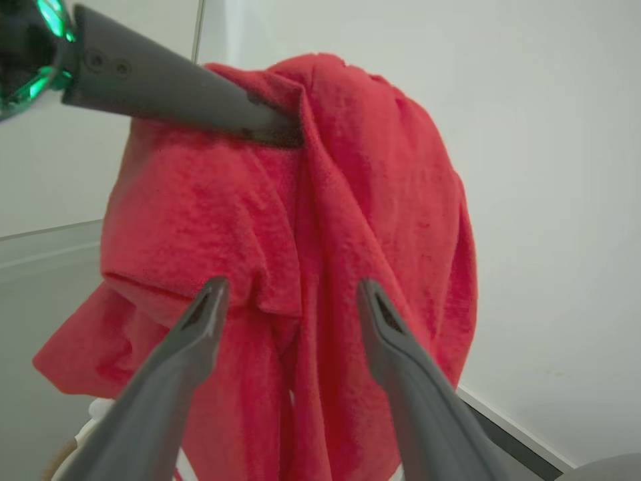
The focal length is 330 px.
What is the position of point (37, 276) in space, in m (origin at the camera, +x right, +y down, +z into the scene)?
(-0.626, 0.077, 0.667)

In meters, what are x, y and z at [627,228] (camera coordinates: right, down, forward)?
(0.464, -0.018, 0.512)

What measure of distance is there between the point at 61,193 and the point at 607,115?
98.5 cm

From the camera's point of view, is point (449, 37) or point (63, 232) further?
point (63, 232)

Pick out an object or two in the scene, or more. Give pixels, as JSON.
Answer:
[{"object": "basket", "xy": [61, 457]}, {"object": "hanging clothing", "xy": [377, 200]}]

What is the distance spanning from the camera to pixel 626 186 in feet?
1.655

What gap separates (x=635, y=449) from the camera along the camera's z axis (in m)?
0.553

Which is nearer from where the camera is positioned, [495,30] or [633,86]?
[633,86]

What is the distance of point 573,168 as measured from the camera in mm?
538

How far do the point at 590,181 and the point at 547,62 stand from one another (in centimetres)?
19.5

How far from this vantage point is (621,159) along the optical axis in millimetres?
502

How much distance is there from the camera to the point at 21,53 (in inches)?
4.85

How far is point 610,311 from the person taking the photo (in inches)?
21.36

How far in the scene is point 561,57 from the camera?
20.58 inches

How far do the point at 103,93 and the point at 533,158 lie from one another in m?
0.625

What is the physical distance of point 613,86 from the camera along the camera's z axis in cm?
49.3

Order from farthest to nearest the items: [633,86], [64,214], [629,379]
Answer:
[64,214] > [629,379] > [633,86]

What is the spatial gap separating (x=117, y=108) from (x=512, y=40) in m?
0.633
